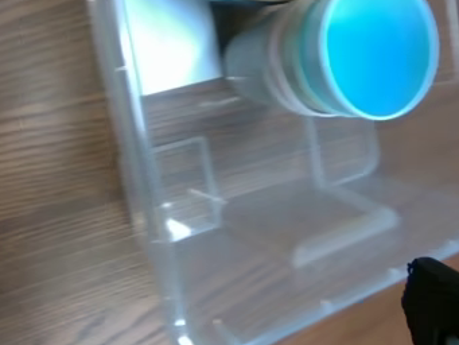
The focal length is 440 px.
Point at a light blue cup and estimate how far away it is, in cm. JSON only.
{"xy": [369, 35], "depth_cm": 23.7}
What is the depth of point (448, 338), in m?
0.080
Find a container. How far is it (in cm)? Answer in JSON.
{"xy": [291, 204], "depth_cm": 38.7}
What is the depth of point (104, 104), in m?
0.323
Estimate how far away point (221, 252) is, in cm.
34.8
